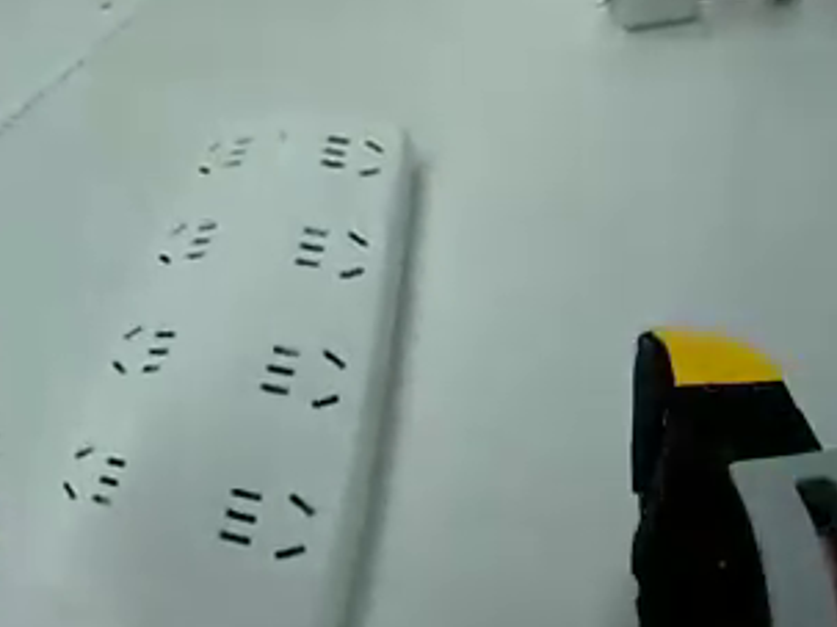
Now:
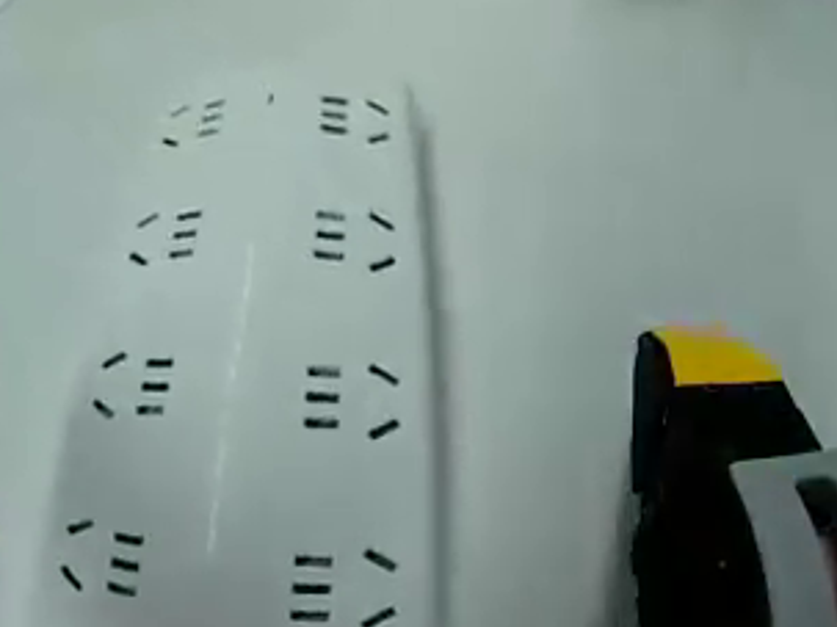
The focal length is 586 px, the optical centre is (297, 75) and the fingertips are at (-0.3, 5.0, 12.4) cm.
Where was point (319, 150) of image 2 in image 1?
[316, 180]
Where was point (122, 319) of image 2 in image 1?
[144, 302]
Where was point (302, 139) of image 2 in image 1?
[304, 171]
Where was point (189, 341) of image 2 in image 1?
[189, 320]
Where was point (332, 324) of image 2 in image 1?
[301, 316]
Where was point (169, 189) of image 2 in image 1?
[197, 206]
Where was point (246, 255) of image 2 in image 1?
[243, 259]
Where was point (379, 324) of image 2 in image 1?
[340, 320]
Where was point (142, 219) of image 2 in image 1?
[174, 228]
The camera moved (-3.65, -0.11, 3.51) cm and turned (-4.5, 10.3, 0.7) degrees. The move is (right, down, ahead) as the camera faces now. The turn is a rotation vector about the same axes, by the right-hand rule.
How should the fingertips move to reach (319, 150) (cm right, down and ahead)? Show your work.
Same point in image 1: (316, 180)
Lens distortion: small
Corrected for the turn = (316, 180) rotated by (4.5, -10.3, -0.7) degrees = (211, 134)
Parallax in x = 211 - 319 = -108 px
Pixels from centre = 211 - 297 = -86 px
Depth = (focal length * move right - pixels from centre * move ahead) / parallax = (586 * (-3.65) - (-86) * 3.51) / (-108) = (-2138.9 - (-301.86)) / (-108) = -1837.04 / (-108) = 17.0 cm
Right of the camera = (x - centre x) * depth / focal length = (319 - 297) * 17.0 / 586 = 0.6 cm
Down from the camera = (y - centre y) * depth / focal length = (150 - 75) * 17.0 / 586 = 2.2 cm
From the fingertips = (right, down, depth) - fingertips = (0.6, 2.2, 17.0) - (-0.3, 5.0, 12.4) = (0.9, -2.8, 4.6) cm
Between the fingers? no
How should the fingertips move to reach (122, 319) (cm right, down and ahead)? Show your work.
Same point in image 1: (144, 302)
Lens distortion: large, but it has little effect on this depth
Corrected for the turn = (144, 302) rotated by (4.5, -10.3, -0.7) degrees = (33, 266)
Parallax in x = 33 - 122 = -89 px
Pixels from centre = 33 - 297 = -264 px
Depth = (focal length * move right - pixels from centre * move ahead) / parallax = (586 * (-3.65) - (-264) * 3.51) / (-89) = (-2138.9 - (-926.64)) / (-89) = -1212.26 / (-89) = 13.6 cm
Right of the camera ~ -4.5 cm
Down from the camera ~ 6.2 cm
From the fingertips = (right, down, depth) - fingertips = (-4.5, 6.2, 13.6) - (-0.3, 5.0, 12.4) = (-4.2, 1.2, 1.2) cm
Between the fingers? maybe
